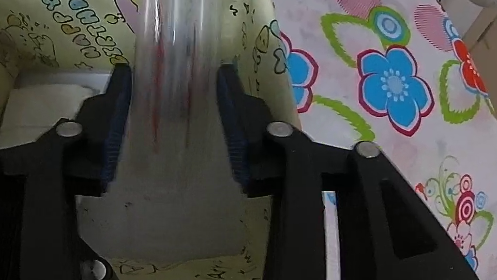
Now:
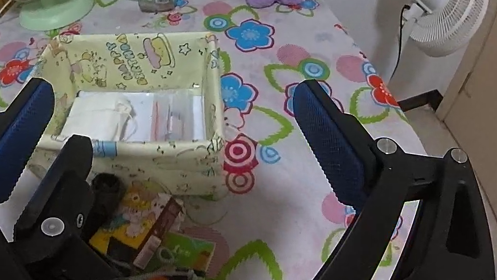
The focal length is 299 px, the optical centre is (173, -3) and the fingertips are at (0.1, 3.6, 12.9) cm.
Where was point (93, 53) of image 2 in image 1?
[24, 16]
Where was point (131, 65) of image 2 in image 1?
[95, 35]
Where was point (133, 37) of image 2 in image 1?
out of view
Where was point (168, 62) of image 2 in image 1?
[162, 26]
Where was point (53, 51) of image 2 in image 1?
out of view
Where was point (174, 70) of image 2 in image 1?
[174, 40]
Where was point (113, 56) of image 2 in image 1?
[59, 21]
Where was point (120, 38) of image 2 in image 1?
out of view
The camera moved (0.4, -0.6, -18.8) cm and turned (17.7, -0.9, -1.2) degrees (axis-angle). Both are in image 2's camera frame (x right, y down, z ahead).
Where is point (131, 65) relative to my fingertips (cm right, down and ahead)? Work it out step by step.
Match in image 1: (95, 35)
Lens distortion: small
Corrected for the turn = (95, 35) rotated by (-17.7, 0.9, 1.2) degrees = (91, 134)
Parallax in y = 134 - 65 = 69 px
Pixels from centre = 134 - (-3) = 137 px
Depth = (focal length · move down - pixels from centre · move ahead) / parallax = (299 · (-0.6) - 137 · (-18.8)) / 69 = (-179.4 - (-2575.6)) / 69 = 2396.2 / 69 = 34.7 cm
Right of the camera ≈ -5.0 cm
Down from the camera ≈ 8.1 cm
Offset = (right, down, depth) - fingertips = (-5.0, 8.1, 34.7) - (0.1, 3.6, 12.9) = (-5.1, 4.5, 21.8) cm
Between the fingers? no
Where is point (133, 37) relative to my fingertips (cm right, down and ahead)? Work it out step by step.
Match in image 1: out of view, so can't triangulate
Depth ≈ 34.4 cm
Right of the camera = (x - centre x) · depth / focal length = (133 - 173) · 34.4 / 299 = -4.6 cm
Down from the camera = (y - centre y) · depth / focal length = (37 - (-3)) · 34.4 / 299 = 4.6 cm
Offset = (right, down, depth) - fingertips = (-4.6, 4.6, 34.4) - (0.1, 3.6, 12.9) = (-4.7, 1.0, 21.5) cm
Between the fingers? no
